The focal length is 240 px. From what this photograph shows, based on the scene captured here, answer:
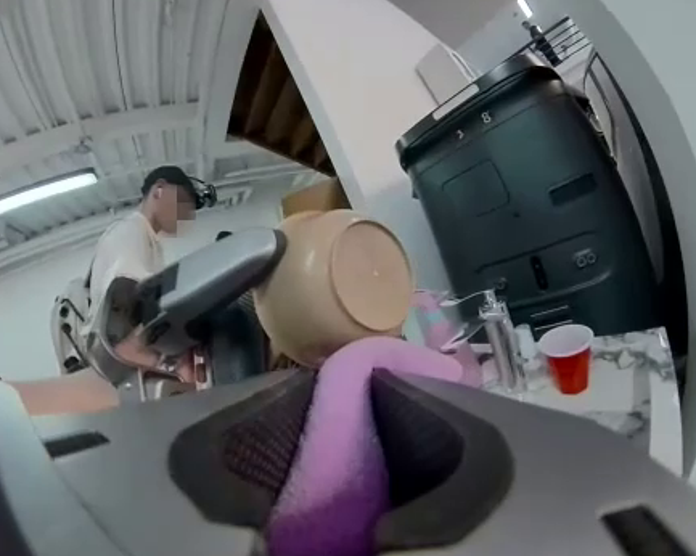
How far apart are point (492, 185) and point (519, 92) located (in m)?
0.235

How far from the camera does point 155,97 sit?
1.293 m

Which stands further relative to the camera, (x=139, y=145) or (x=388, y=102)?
(x=139, y=145)

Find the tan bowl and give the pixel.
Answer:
(338, 290)

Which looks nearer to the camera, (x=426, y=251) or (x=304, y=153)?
(x=426, y=251)

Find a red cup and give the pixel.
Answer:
(566, 359)

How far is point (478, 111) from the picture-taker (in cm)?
46.3

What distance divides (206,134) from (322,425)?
2.425 m

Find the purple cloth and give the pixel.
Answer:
(335, 474)

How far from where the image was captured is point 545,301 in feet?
1.653

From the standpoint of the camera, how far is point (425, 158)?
0.615 metres

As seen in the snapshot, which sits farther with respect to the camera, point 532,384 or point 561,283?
point 561,283

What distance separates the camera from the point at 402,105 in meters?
1.093

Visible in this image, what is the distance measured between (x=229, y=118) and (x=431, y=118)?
1.955 meters

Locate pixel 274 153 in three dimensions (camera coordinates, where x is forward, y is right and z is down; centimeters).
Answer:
(246.0, -84.2, -140.2)

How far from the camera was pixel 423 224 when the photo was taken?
3.109 feet

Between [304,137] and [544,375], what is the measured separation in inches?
95.29

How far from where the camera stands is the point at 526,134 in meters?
0.424

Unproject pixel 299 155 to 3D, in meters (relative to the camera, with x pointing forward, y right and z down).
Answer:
(2.326, -0.509, -1.290)

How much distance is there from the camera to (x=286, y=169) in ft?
9.417
